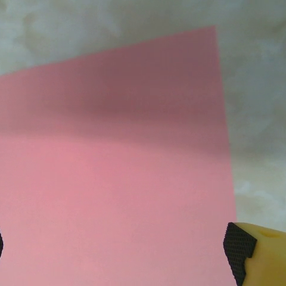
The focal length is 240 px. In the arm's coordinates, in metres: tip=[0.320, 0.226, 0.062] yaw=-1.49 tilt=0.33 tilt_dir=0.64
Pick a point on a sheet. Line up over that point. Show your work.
Sheet: pixel (82, 149)
Going straight down, the gripper lands at: (128, 187)
Error right in the picture: about -0.028 m
Error up in the picture: about 0.023 m
Picture right, in the arm's axes = (cos(yaw), sin(yaw)) = (cos(-1.49), sin(-1.49)) = (0.081, -0.997)
Picture up, in the arm's axes = (-sin(yaw), cos(yaw)) = (0.997, 0.081)
Move = error right * picture right + error up * picture up = -0.028 * (0.081, -0.997) + 0.023 * (0.997, 0.081) = (0.021, 0.030) m
Target = tip + move = (0.320, 0.226) + (0.021, 0.030) = (0.341, 0.256) m
Length of the move = sqrt(0.021^2 + 0.030^2) = 0.037 m
Lined up to begin with (within 0.02 m)? 0.037 >= 0.02, so no
